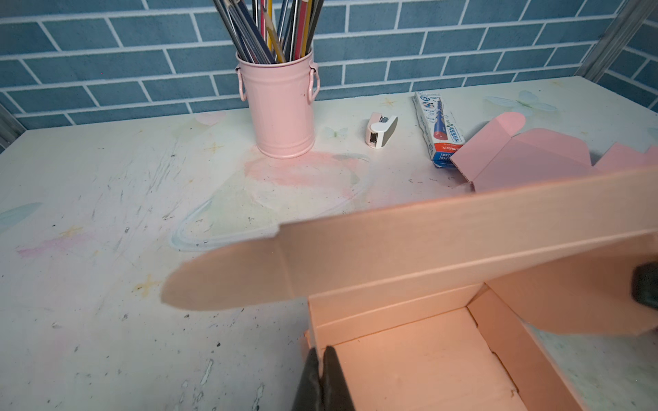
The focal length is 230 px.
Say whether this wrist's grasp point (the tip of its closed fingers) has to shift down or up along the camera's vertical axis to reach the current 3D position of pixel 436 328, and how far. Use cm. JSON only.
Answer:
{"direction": "down", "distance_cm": 3.2}

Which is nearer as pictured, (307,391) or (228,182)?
(307,391)

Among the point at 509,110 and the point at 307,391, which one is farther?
the point at 509,110

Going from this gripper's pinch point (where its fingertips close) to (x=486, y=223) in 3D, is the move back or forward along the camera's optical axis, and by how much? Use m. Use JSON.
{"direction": "back", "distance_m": 0.035}

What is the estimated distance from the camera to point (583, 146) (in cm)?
33.1

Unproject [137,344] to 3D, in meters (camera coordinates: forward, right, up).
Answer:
(0.199, -0.157, -0.096)

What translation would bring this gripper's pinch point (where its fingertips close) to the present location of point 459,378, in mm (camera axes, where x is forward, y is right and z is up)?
(82, 107, -59)

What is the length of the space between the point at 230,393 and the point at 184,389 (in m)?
0.036

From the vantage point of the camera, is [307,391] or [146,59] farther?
[146,59]

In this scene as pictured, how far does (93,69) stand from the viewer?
398 mm

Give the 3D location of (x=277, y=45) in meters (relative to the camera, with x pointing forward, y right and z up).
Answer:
(0.242, -0.045, 0.176)

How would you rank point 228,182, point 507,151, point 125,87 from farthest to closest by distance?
point 125,87 > point 507,151 > point 228,182

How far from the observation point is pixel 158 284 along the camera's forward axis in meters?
0.232

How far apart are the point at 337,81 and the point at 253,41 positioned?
26.3 centimetres

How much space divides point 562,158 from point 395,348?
36.4 centimetres

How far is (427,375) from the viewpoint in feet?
0.582

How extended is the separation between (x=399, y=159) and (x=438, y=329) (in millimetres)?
229

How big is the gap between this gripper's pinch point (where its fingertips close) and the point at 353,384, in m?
0.105

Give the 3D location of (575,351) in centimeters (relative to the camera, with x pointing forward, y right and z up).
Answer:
(18.9, 21.1, -9.7)

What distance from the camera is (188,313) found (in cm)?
21.3

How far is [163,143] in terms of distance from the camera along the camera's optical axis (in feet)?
1.249

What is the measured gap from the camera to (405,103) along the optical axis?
0.451 metres

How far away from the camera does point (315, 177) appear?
1.062 ft

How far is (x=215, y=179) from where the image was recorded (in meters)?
0.326

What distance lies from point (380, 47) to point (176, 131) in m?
0.407

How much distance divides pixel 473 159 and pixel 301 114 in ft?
0.802

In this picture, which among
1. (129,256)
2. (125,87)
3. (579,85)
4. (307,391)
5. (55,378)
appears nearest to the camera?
(307,391)
